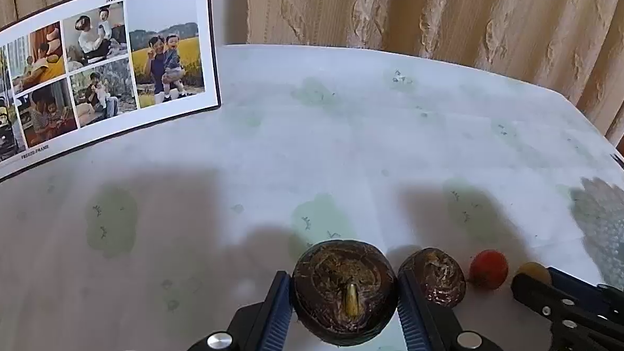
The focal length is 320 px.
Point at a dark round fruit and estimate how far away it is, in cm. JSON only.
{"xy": [343, 282], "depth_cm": 10.4}
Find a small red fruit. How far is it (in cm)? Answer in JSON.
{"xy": [489, 268], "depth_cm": 18.3}
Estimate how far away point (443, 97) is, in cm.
36.9
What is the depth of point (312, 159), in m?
0.256
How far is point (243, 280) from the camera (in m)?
0.175
